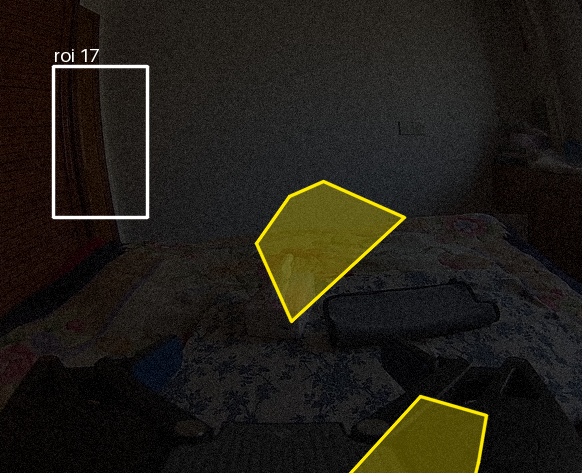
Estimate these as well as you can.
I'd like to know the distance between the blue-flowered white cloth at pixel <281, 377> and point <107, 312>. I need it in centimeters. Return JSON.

{"value_cm": 45.0}

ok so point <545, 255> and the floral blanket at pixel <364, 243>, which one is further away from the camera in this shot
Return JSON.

{"value": "point <545, 255>"}

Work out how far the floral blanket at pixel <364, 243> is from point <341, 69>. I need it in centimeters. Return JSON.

{"value_cm": 118.7}

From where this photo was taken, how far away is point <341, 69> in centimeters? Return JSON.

{"value_cm": 160.2}

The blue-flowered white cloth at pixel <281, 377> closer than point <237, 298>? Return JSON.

{"value": true}

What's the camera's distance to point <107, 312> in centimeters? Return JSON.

{"value_cm": 58.9}

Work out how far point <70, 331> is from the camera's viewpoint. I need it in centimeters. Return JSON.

{"value_cm": 49.5}

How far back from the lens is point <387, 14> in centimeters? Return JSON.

{"value_cm": 148.3}

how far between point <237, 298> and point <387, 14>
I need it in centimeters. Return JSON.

{"value_cm": 187.9}

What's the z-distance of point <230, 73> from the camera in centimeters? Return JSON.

{"value_cm": 162.1}

